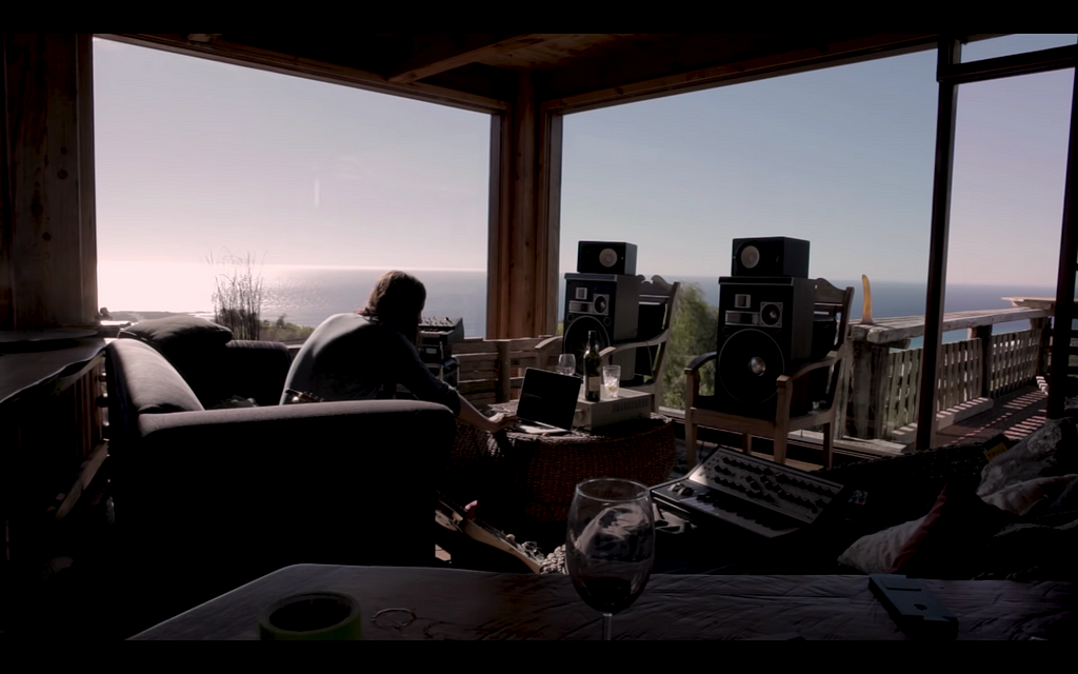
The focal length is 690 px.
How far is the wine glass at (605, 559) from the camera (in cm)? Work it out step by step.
Edges: (608, 477), (608, 641)
Real size ≈ 14.4 cm
Size in the image = 641 − 477 = 164 px
Distance from the camera = focal length × real size ÷ size in the image = 690 × 14.4 ÷ 164 = 60.6 cm
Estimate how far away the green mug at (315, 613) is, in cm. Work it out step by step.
Edges: (259, 618), (360, 617)
Real size ≈ 7.5 cm
Size in the image = √((360 − 259)² + (618 − 617)²) = 101 px
Distance from the camera = focal length × real size ÷ size in the image = 690 × 7.5 ÷ 101 = 51.2 cm
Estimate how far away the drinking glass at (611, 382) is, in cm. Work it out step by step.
Edges: (611, 365), (609, 399)
Real size ≈ 15.7 cm
Size in the image = √((611 − 609)² + (399 − 365)²) = 34 px
Distance from the camera = focal length × real size ÷ size in the image = 690 × 15.7 ÷ 34 = 318.6 cm
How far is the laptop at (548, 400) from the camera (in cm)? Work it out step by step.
Edges: (554, 372), (542, 428)
Real size ≈ 24.0 cm
Size in the image = √((554 − 542)² + (428 − 372)²) = 57 px
Distance from the camera = focal length × real size ÷ size in the image = 690 × 24.0 ÷ 57 = 290.5 cm
